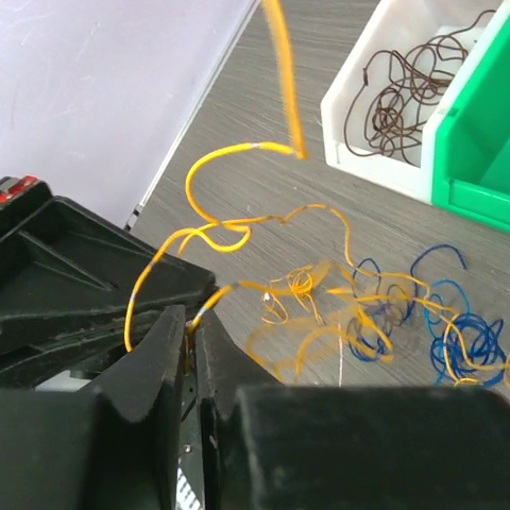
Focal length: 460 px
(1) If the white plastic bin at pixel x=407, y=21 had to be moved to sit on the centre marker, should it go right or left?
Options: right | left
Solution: left
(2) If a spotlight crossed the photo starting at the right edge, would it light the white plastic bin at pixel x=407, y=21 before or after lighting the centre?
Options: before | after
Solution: before
